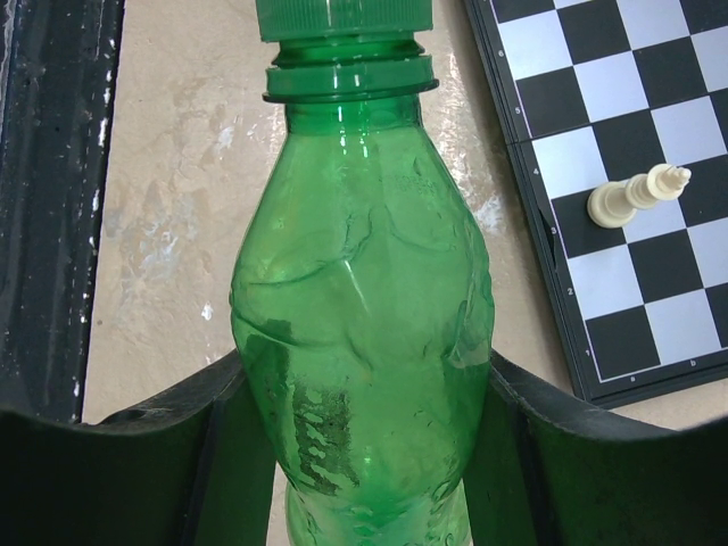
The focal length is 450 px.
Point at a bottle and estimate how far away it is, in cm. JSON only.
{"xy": [362, 300], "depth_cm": 7.8}
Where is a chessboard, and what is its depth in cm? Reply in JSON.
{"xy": [610, 88], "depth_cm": 25.6}
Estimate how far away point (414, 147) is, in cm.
8.0
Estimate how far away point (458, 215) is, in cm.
8.7
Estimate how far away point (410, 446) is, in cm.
8.9
